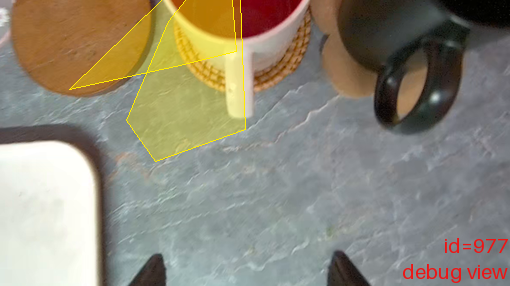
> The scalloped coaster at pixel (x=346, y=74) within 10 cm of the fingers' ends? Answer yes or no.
no
